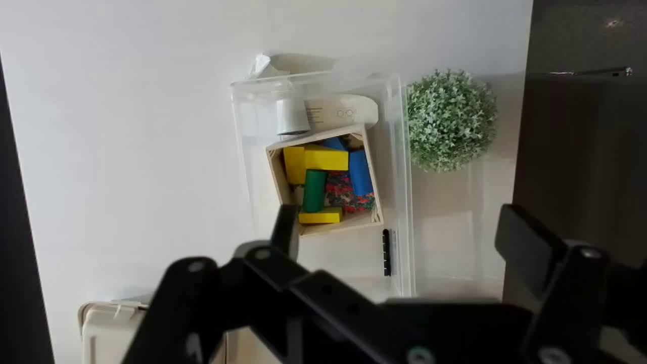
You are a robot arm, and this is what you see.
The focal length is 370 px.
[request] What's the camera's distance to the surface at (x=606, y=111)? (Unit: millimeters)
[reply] I'd estimate 1259 mm.
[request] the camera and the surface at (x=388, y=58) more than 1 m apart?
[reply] no
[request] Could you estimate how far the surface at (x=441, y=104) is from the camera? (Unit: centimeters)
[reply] The camera is 41.3 cm from the surface at (x=441, y=104).
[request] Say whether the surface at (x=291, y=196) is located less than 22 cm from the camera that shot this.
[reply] no
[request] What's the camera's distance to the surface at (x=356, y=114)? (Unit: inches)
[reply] It's roughly 20.6 in from the lens.
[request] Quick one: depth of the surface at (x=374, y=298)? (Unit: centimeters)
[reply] I'd estimate 59.2 cm.
